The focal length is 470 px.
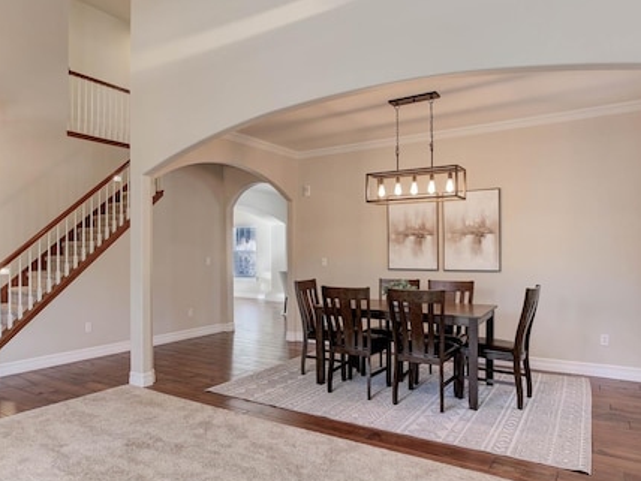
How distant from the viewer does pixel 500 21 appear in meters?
2.91

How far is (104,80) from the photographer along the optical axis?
796 cm

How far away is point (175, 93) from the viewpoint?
4371 mm

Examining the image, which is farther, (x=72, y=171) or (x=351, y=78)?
(x=72, y=171)

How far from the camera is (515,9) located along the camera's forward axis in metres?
2.87

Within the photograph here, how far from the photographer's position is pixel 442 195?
16.4 ft

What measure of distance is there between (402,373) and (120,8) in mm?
7620

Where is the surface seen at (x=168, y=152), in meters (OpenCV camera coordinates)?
(-1.48, -0.86, 4.39)

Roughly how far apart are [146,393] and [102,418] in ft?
2.32

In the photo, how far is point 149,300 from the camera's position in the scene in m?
4.62

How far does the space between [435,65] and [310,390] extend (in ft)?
10.0

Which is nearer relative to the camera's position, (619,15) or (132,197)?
(619,15)

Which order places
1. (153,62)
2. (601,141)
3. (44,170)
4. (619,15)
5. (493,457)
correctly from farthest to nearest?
(44,170) > (601,141) > (153,62) > (493,457) > (619,15)

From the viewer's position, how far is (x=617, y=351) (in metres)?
5.34

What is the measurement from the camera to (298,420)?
3.73 m

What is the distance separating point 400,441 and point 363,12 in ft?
10.0

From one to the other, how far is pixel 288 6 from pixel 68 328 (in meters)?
4.41

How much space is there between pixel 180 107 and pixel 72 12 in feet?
16.0

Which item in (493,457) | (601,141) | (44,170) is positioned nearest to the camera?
(493,457)

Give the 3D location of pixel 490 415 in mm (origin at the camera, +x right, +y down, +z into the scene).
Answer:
(1363, 1429, 3934)

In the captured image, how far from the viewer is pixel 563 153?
562 centimetres

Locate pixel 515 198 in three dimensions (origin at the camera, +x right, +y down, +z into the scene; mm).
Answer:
(2314, -500, 5870)

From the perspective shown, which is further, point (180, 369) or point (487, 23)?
point (180, 369)
